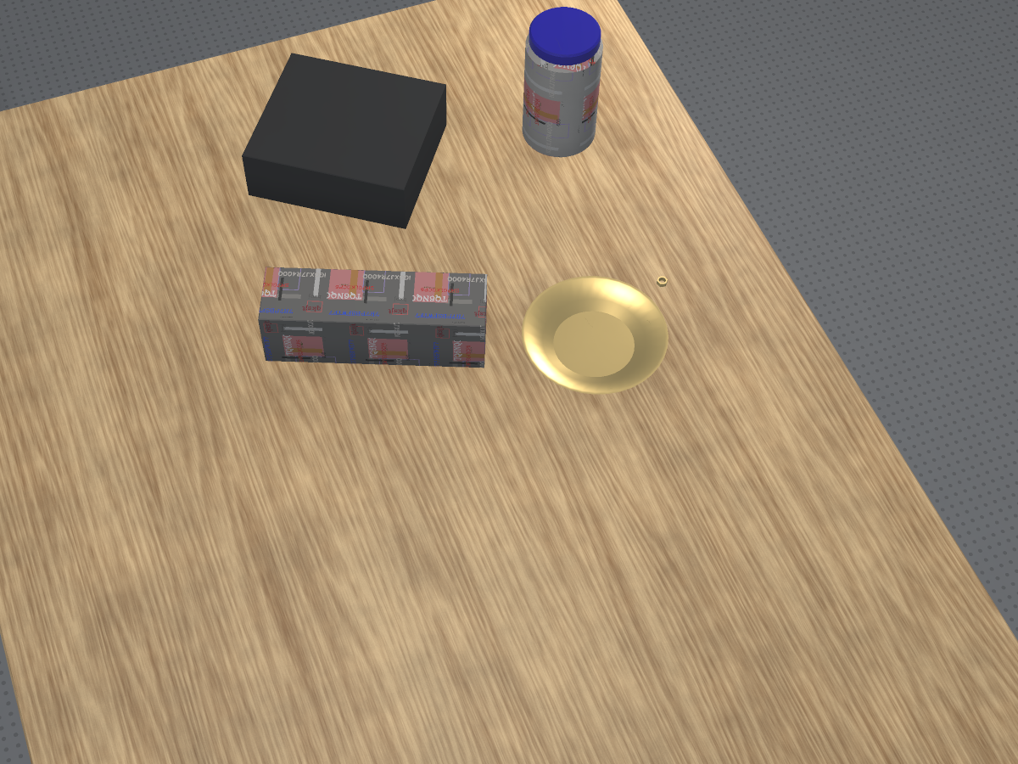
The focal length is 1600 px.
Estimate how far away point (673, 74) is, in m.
2.892
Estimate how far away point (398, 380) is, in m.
1.544
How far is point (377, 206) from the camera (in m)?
1.633
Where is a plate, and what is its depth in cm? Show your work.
Pixel: (595, 334)
Edge pixels: (522, 335), (668, 335)
Size in pixels = 668 - 522 = 146 px
Physical size ≈ 14.2 cm
Distance from the camera = focal length × physical size / size in pixels = 1600 × 14.2 / 146 = 155.6 cm
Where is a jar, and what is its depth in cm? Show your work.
Pixel: (562, 81)
Edge pixels: (524, 80), (599, 83)
Size in pixels = √((599 - 524)² + (83 - 80)²) = 75 px
Physical size ≈ 7.6 cm
Distance from the camera = focal length × physical size / size in pixels = 1600 × 7.6 / 75 = 162.1 cm
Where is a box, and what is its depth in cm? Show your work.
Pixel: (373, 317)
Edge pixels: (259, 313), (485, 320)
Size in pixels = √((485 - 259)² + (320 - 313)²) = 226 px
Physical size ≈ 21.3 cm
Distance from the camera = focal length × physical size / size in pixels = 1600 × 21.3 / 226 = 150.8 cm
